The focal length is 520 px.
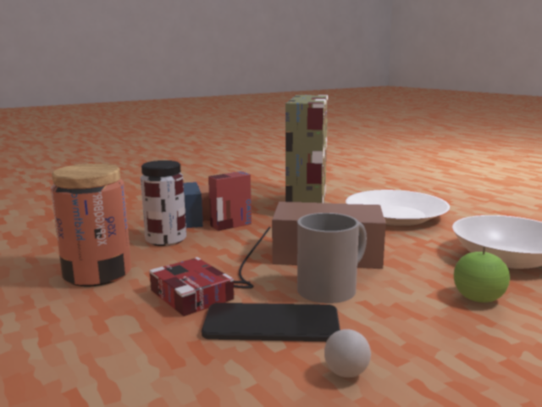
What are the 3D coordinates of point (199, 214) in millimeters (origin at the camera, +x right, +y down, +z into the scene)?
(-122, 20, 889)

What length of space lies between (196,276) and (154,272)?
0.055 meters

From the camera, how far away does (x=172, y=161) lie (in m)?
0.814

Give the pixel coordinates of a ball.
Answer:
[347, 353]

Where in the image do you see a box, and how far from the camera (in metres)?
(191, 286), 0.605 metres

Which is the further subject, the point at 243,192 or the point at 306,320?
the point at 243,192

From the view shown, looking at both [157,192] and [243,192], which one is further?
[243,192]

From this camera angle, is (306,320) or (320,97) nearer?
(306,320)

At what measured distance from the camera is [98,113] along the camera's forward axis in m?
2.574

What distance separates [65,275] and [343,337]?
389mm

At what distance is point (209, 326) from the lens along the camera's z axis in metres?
0.555

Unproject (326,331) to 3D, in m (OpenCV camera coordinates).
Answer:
(0.058, 0.134, 0.543)

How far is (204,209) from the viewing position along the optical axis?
924mm

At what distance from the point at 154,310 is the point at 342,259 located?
22.8cm

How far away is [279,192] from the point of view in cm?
110.8

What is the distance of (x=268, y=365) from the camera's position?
0.501m

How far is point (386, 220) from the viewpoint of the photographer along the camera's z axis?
877 mm

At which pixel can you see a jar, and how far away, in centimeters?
[163, 203], 78.3 centimeters

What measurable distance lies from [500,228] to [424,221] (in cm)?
13.4

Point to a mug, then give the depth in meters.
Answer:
(329, 256), 0.605 meters

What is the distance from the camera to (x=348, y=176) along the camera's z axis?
4.082ft
